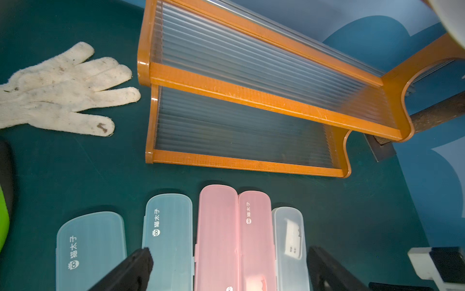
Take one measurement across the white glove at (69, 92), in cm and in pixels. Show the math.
Real size: about 15.6 cm
Edge pixels: (67, 132), (73, 45)
Size in the image = sqrt((73 - 67)^2 + (132 - 45)^2) = 87 px
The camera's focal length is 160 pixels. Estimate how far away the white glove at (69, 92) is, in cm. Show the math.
Depth = focal length * real size / size in the image = 160 * 15.6 / 87 = 28.7 cm
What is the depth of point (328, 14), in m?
0.415
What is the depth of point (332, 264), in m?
0.074
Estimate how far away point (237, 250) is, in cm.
29.1
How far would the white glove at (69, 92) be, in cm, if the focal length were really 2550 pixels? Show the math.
Depth = focal length * real size / size in the image = 2550 * 15.6 / 87 = 457.2 cm
